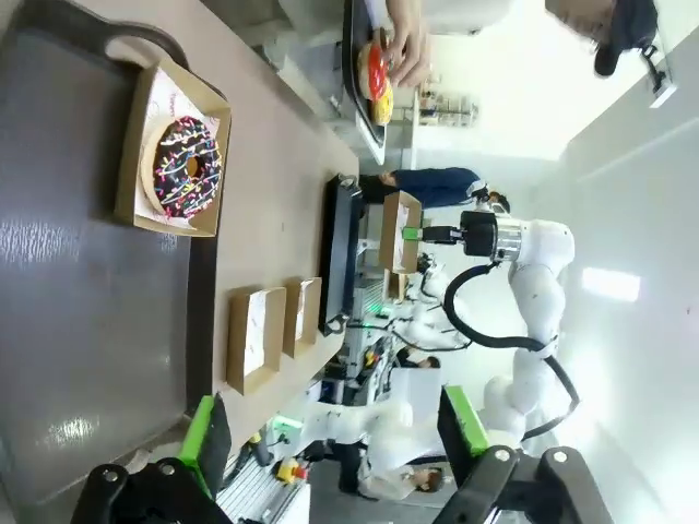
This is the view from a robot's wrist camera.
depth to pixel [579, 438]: 297 centimetres
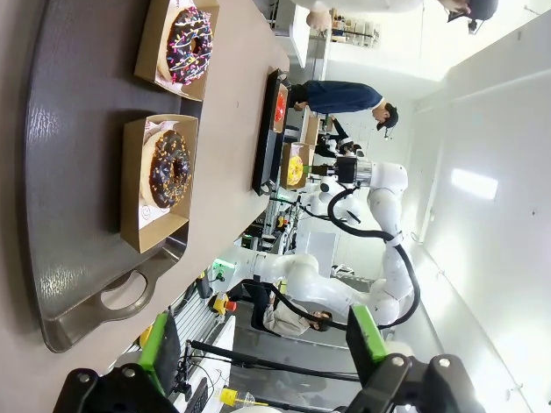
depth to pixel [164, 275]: 48 centimetres
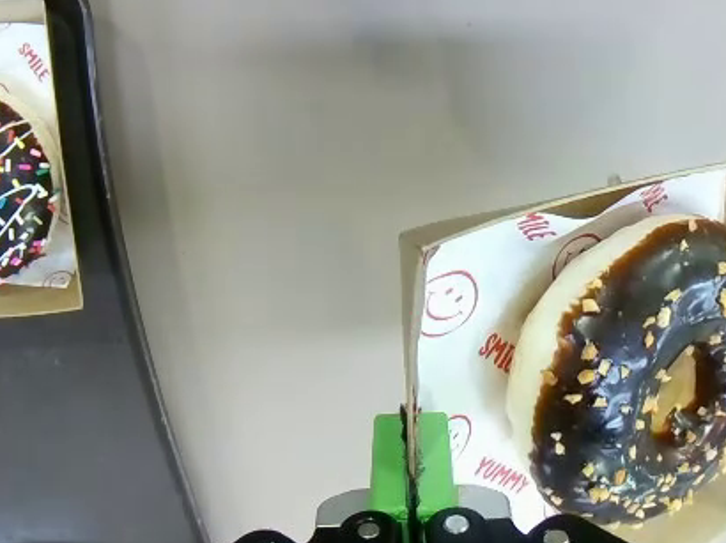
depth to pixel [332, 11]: 28 centimetres
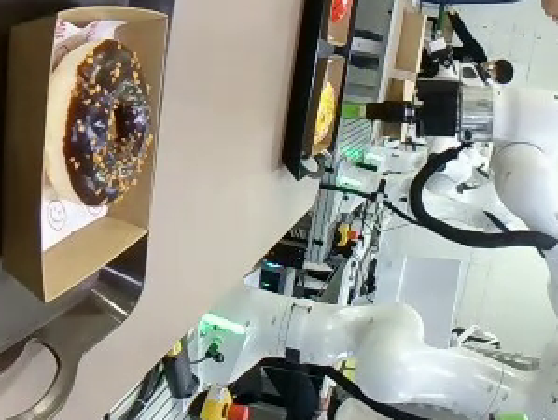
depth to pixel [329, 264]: 279 centimetres
